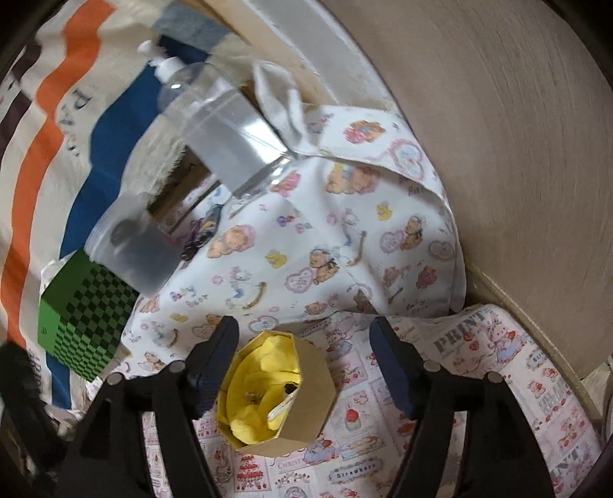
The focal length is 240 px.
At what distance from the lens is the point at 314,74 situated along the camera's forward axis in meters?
0.217

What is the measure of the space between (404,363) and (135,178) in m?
0.300

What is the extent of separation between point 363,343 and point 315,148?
17.7 centimetres

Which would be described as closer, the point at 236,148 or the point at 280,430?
the point at 280,430

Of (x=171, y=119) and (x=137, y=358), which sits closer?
(x=171, y=119)

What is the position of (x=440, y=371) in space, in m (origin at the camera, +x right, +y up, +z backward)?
(0.048, -0.040, -0.067)

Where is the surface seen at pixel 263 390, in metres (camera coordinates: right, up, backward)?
(-0.041, -0.131, -0.204)

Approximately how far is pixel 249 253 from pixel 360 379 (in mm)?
147

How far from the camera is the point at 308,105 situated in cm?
20.7

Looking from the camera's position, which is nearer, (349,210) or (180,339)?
(349,210)

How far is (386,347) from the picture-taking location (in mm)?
89

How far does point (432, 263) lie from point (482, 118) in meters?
0.193

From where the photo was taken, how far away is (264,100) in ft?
0.516

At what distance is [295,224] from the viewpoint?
0.193 m

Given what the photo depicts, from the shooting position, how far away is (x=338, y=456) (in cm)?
13.5

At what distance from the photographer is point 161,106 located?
0.503 ft

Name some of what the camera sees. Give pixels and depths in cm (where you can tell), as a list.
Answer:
- clear pump bottle [218,126]
- frosted plastic cup [134,249]: 19.9 cm
- green checkered box [84,326]
- tan octagonal box [306,383]: 15.4 cm
- brown wall [498,153]

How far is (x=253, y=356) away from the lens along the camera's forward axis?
231 millimetres
